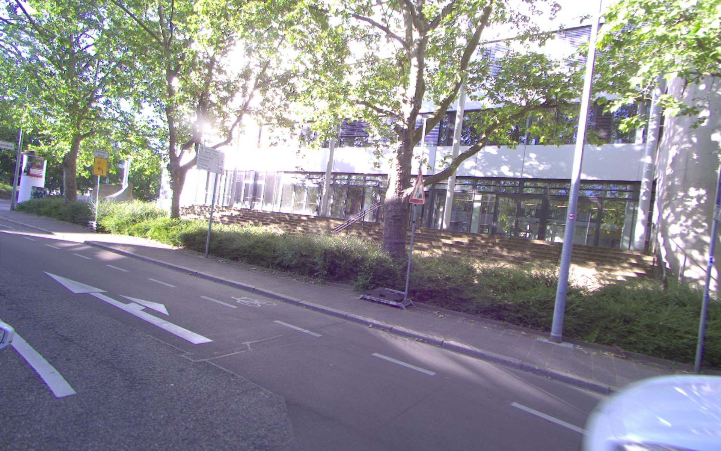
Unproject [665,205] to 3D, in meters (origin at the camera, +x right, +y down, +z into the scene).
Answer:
(11.09, -1.08, 13.53)

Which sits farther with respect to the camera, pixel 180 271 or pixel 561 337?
pixel 180 271

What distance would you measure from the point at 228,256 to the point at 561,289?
9703 millimetres

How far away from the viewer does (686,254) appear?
12523mm

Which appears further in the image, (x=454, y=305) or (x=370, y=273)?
(x=370, y=273)

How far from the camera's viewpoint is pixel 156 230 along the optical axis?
1445cm

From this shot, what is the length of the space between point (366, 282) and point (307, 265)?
2.04 metres

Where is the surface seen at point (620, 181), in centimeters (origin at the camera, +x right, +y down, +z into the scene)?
(1218, -246, 1746)

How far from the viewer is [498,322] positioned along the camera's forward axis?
762 cm

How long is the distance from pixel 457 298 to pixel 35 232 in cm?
1688

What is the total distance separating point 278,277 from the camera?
1047 centimetres

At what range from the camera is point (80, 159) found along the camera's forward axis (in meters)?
23.4

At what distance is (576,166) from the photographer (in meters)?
6.82

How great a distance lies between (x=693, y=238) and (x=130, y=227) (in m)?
21.0

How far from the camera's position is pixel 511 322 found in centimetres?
765

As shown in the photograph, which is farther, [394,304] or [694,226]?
[694,226]

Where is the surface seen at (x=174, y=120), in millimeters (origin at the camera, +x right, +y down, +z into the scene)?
(-8817, -5212, 17407)

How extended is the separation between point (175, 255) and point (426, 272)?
850 cm

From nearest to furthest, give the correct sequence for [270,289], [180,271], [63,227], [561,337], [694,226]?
[561,337]
[270,289]
[180,271]
[694,226]
[63,227]

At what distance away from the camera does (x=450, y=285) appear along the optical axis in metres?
8.41

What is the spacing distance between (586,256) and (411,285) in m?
8.82

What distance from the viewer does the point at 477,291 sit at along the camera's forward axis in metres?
8.80

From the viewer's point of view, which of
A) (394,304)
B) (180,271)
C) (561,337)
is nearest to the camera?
(561,337)
